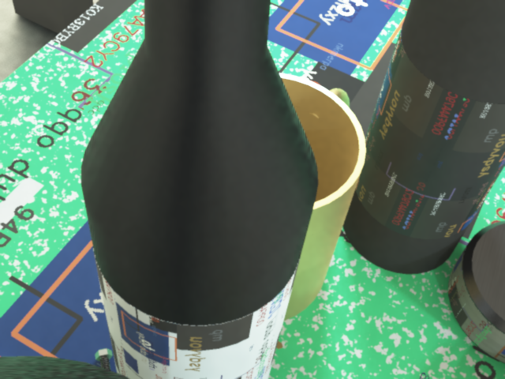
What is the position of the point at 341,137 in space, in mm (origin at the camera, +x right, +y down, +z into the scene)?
(47, -27, 355)

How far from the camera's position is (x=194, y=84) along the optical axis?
16.7cm

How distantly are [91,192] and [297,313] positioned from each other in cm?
21.9

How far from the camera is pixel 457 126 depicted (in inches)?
12.38

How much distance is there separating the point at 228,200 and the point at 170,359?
89 mm

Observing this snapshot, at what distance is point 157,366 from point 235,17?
152 mm

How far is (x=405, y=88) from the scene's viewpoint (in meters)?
0.322

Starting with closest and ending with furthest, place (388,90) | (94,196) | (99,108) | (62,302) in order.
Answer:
(94,196)
(388,90)
(62,302)
(99,108)

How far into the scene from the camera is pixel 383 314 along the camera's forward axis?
0.401 meters

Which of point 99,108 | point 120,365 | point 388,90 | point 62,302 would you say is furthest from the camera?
point 99,108

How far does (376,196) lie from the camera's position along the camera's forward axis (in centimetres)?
38.1

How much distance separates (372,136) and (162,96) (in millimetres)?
217

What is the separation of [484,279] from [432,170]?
0.269 ft

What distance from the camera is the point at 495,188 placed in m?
0.467

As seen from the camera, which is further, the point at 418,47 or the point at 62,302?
the point at 62,302

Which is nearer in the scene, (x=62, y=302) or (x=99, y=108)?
(x=62, y=302)

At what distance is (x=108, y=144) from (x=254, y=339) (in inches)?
3.86

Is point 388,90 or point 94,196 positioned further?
point 388,90

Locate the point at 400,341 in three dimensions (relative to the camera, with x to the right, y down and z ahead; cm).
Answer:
(8.5, 8.8, 39.1)

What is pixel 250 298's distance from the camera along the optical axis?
0.218m

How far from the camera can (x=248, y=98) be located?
0.174 metres

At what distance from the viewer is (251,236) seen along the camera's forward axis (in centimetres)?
19.4

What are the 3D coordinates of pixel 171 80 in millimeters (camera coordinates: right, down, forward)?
(-20, -27, 169)
